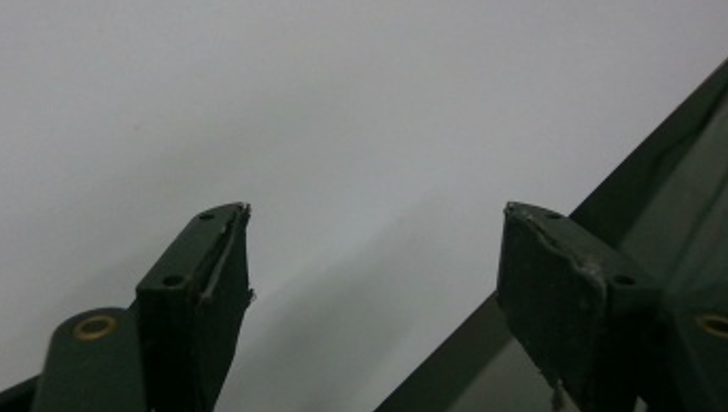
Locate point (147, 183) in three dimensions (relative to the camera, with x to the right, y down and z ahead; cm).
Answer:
(-6.8, -0.7, 14.0)

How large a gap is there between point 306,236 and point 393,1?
4.53 inches

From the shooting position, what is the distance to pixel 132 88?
0.510 ft

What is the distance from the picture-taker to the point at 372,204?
0.15 meters

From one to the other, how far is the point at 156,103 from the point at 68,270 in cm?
6.2

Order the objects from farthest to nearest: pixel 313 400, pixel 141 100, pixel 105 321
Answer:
pixel 141 100
pixel 313 400
pixel 105 321

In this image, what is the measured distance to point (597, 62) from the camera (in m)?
0.20

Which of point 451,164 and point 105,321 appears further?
point 451,164

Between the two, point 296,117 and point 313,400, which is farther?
point 296,117

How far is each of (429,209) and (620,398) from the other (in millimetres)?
84

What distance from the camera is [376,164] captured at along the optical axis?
0.16 meters

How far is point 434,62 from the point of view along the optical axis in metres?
0.18

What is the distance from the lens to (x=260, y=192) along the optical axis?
14.5 cm

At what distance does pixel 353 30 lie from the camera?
0.604 feet

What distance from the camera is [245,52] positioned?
6.72 inches

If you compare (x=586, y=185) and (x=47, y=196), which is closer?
(x=47, y=196)

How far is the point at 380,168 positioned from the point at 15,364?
0.11m

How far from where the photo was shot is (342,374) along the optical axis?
0.12m

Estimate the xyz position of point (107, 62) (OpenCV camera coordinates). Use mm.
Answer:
(-92, -51, 159)

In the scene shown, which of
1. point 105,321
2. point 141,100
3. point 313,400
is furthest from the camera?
point 141,100

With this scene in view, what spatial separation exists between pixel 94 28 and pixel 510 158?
160mm

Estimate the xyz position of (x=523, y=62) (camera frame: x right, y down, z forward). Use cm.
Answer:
(6.4, -5.8, 19.0)

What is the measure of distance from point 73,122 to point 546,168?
0.16 metres
